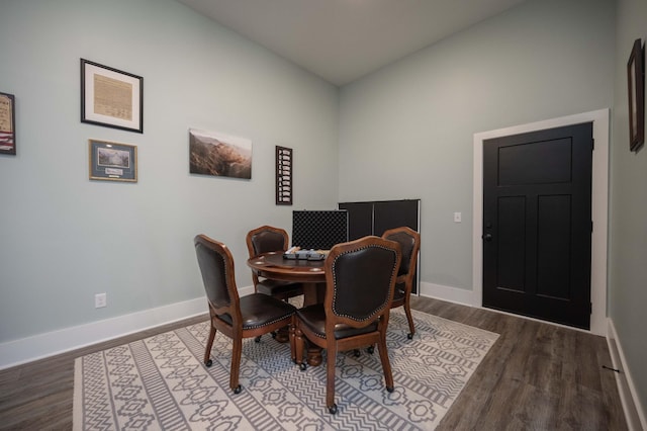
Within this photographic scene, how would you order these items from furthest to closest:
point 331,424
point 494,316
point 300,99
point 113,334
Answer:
point 300,99
point 494,316
point 113,334
point 331,424

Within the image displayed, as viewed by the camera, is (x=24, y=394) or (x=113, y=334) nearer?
(x=24, y=394)

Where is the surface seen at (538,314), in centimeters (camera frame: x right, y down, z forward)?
(231, 106, 276)

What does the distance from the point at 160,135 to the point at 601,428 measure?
4.00 meters

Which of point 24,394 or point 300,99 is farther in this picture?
point 300,99

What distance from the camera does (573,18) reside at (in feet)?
8.34

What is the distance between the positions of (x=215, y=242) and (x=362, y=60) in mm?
3644

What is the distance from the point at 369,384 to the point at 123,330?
2338 mm

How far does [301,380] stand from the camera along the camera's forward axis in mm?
1784

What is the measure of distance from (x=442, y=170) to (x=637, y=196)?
2031 millimetres

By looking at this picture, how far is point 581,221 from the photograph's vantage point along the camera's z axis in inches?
99.2

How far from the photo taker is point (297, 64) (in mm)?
4008

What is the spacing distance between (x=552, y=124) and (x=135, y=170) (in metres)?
4.25

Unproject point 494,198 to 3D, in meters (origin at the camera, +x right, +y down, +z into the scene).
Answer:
(2.02, -0.20, 3.03)

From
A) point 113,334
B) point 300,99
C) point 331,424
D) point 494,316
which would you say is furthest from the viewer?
point 300,99

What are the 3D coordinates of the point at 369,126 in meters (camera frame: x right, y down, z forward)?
(0.77, -1.48, 4.28)

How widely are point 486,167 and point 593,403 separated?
2.32m

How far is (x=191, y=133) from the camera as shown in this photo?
2895mm

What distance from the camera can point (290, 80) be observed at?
394 centimetres

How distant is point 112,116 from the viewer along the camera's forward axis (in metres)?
2.39

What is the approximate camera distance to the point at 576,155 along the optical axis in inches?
99.8

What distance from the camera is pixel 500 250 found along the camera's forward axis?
9.86 feet

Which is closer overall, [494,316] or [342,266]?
[342,266]
